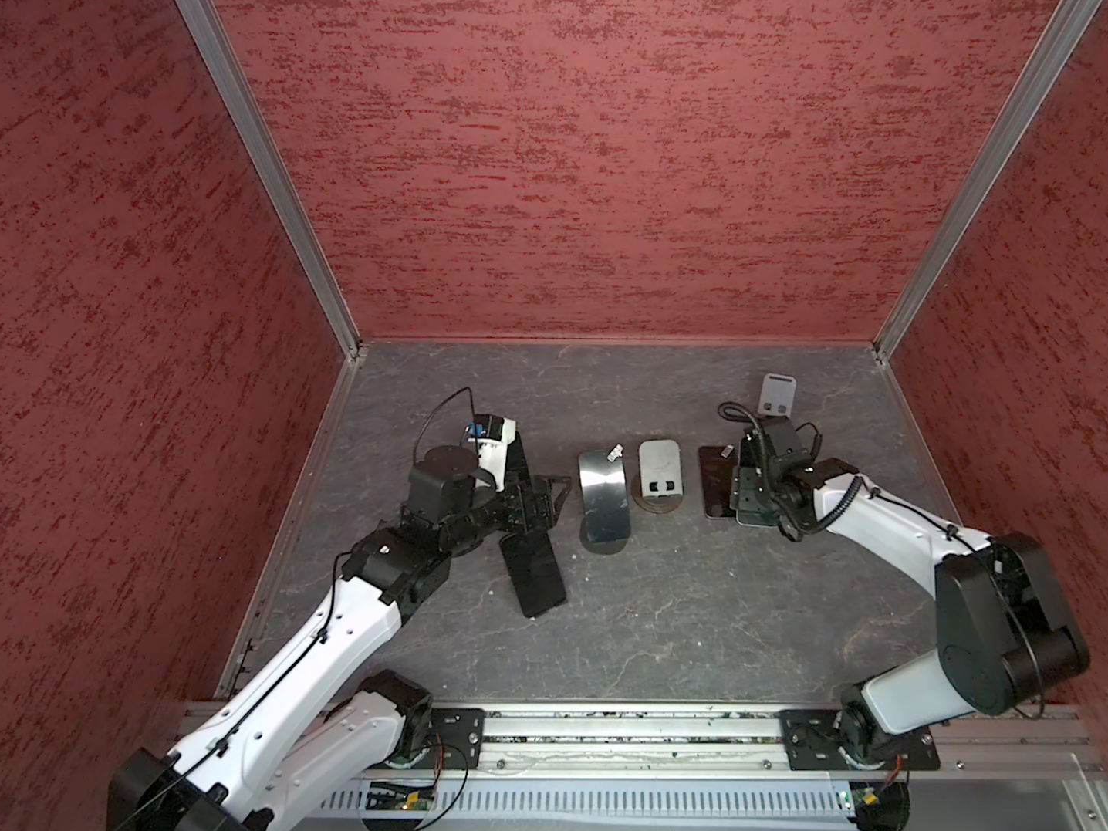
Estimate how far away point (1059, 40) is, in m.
0.782
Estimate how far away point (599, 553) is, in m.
0.927
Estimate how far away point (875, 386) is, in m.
1.191
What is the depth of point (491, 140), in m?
0.908
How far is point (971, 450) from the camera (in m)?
0.997
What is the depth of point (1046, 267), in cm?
83.1
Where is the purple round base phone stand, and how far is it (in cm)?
(777, 398), 103.9 cm
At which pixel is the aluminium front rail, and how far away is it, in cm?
(522, 741), 76.6 cm
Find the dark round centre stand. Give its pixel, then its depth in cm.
(607, 535), 88.5 cm
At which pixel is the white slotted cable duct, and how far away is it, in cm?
(451, 798), 71.2 cm
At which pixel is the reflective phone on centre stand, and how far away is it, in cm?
(606, 528), 88.9 cm
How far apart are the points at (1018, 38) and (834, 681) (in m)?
0.968
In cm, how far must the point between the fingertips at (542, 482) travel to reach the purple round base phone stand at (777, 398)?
50.2
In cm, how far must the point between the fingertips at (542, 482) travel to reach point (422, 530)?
22.4
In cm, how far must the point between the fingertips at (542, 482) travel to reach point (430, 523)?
22.5
